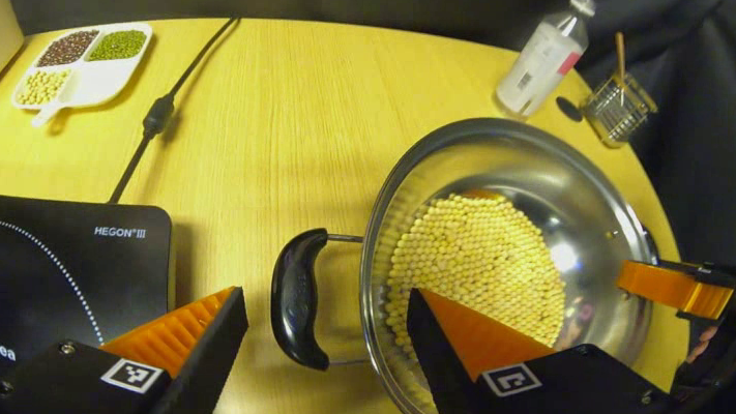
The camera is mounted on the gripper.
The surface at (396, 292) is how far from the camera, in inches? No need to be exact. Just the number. 9
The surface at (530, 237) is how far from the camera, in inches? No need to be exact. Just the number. 10
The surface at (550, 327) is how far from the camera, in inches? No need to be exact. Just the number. 9
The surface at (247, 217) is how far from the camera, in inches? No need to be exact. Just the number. 9
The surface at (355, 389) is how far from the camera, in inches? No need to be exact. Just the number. 7
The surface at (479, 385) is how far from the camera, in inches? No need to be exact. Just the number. 3
